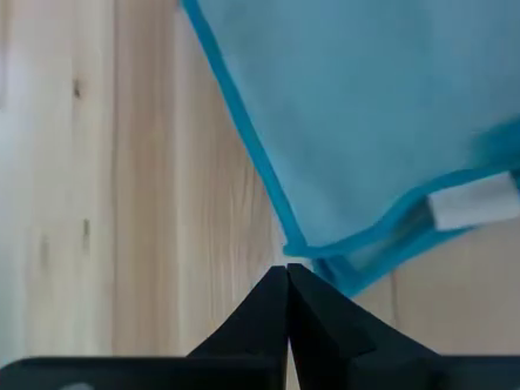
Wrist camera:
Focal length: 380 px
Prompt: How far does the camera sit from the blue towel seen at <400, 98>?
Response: About 0.142 m.

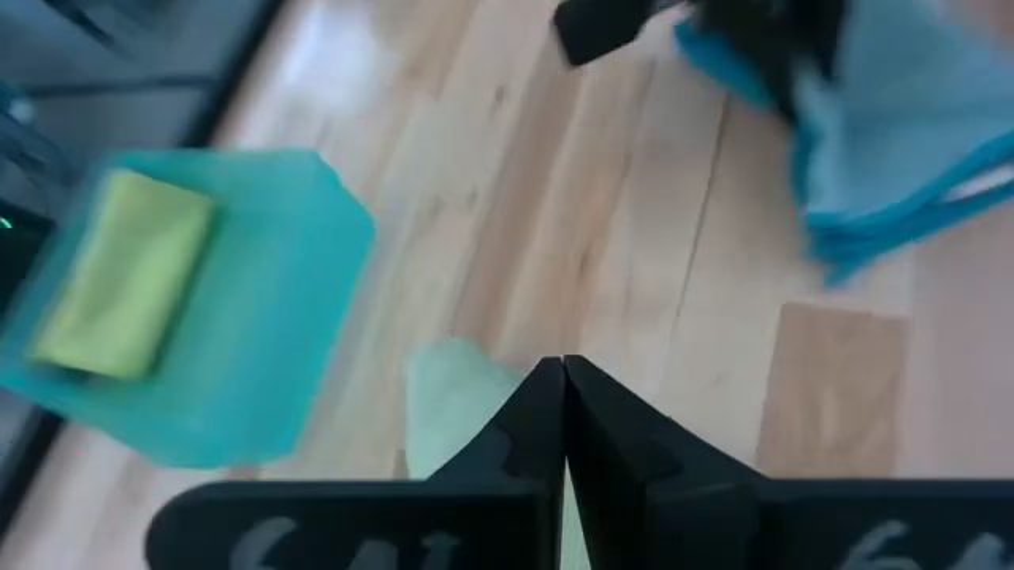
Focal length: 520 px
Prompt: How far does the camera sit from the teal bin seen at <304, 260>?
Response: About 0.296 m.

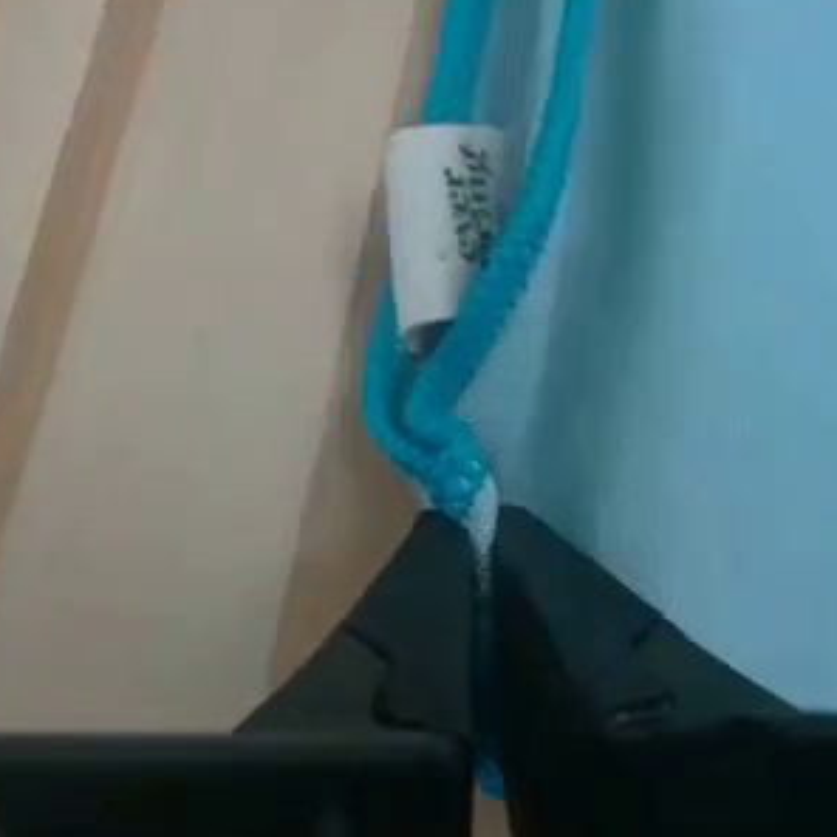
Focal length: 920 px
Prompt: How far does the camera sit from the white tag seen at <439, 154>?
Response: About 0.117 m.

